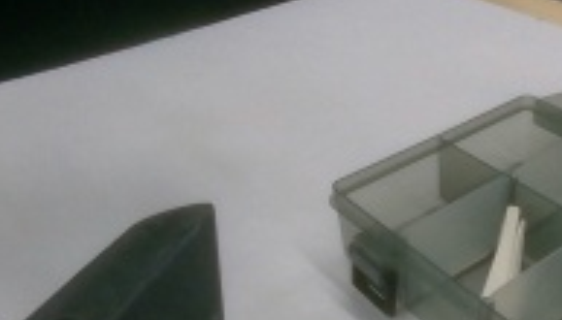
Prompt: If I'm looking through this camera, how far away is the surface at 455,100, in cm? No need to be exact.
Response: roughly 42 centimetres

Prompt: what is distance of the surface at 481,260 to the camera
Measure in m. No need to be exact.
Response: roughly 0.28 metres

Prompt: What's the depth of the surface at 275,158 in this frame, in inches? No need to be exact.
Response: roughly 15 inches

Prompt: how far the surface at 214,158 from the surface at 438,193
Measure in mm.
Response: roughly 144 millimetres

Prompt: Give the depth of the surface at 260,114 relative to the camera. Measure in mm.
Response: roughly 435 millimetres

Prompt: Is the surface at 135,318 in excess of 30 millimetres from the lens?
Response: yes

